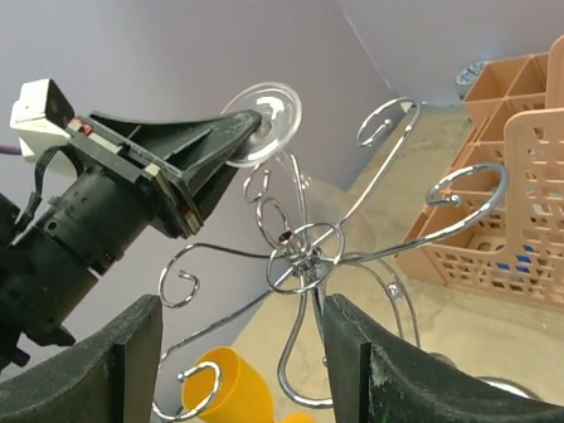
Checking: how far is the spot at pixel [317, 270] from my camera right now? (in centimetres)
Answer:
30.9 centimetres
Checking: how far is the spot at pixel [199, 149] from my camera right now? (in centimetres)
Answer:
34.1 centimetres
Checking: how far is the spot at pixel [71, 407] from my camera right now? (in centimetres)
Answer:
6.9 centimetres
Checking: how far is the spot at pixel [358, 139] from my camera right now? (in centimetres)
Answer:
94.1 centimetres
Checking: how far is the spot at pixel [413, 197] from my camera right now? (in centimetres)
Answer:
78.9 centimetres
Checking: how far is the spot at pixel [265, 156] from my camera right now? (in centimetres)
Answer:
34.3 centimetres
